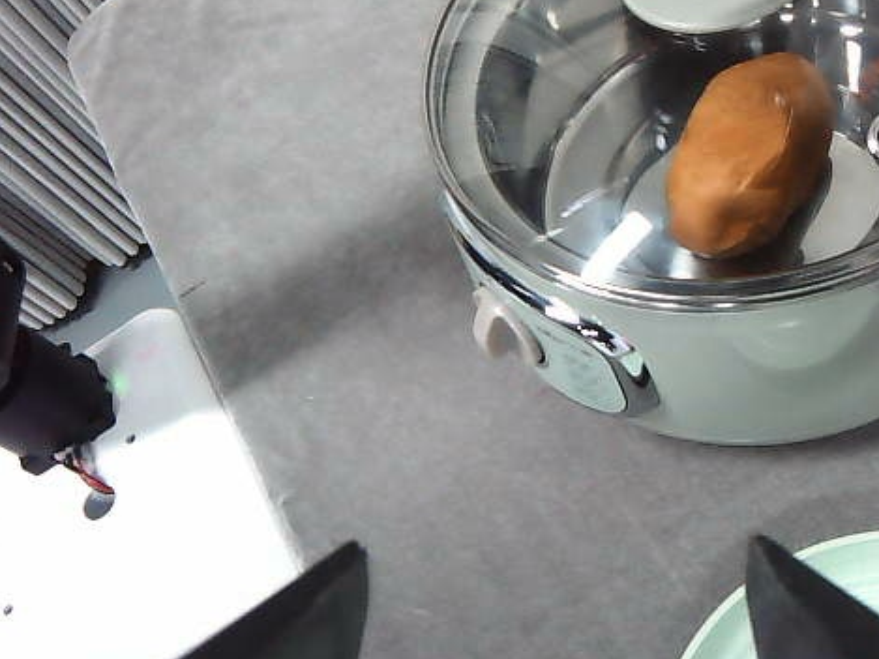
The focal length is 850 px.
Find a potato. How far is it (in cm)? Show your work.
Pixel: (748, 161)
Edge pixels: (711, 257), (794, 54)
Size in the image = √((794 - 711)² + (257 - 54)²) = 219 px
Real size ≈ 8.8 cm
Distance from the camera = focal length · real size / size in the image = 850 · 8.8 / 219 = 34.2 cm
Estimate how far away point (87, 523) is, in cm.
45.9
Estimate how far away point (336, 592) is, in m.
0.11
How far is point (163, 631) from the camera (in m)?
0.42
